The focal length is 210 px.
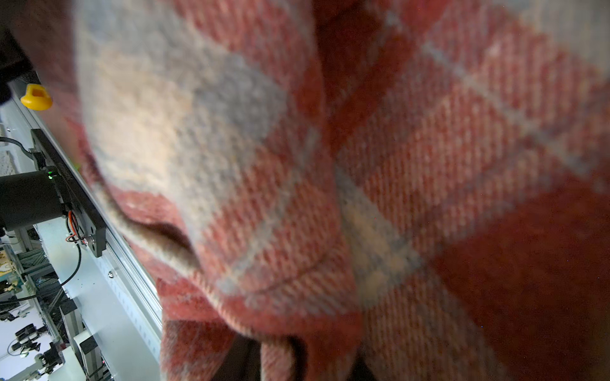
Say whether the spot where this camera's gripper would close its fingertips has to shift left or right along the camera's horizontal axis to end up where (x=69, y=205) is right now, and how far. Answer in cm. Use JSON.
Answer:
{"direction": "left", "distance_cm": 30.5}

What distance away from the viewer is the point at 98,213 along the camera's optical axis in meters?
0.26

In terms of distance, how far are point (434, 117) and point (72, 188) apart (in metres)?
0.38

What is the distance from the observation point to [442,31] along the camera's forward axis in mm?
48

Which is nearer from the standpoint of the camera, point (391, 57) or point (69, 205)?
point (391, 57)

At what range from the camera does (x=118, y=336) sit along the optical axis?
0.38m

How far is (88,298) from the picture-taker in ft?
1.41

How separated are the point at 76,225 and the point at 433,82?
419 mm

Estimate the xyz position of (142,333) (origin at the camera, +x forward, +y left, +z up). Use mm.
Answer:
(285, 208, -180)

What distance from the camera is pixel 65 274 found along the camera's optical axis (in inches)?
17.45

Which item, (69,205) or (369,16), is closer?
(369,16)

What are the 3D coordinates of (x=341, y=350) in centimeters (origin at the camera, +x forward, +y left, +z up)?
(6.4, -1.3, -4.5)

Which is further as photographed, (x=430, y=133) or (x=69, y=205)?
(x=69, y=205)

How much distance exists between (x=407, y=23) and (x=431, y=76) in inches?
0.51

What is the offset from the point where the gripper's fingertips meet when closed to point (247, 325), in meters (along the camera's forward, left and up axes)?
(-0.028, 0.017, 0.011)

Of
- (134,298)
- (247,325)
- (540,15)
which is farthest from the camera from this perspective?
(134,298)

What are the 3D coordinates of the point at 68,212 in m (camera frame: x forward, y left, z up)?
(0.291, 0.314, -0.030)

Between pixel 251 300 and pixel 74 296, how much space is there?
29.31 inches

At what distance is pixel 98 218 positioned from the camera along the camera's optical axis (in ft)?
0.84

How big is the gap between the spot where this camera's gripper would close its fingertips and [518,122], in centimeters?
9.4

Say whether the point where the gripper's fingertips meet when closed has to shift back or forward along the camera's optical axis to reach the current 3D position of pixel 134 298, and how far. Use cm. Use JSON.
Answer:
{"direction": "forward", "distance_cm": 17.1}

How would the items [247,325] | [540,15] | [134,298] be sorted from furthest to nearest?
[134,298] → [247,325] → [540,15]

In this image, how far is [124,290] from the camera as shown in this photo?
274 millimetres

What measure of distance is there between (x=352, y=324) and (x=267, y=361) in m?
0.03

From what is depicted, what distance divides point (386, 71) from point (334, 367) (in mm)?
81

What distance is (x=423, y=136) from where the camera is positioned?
5.6 centimetres

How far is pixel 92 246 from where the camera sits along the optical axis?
27.5 cm
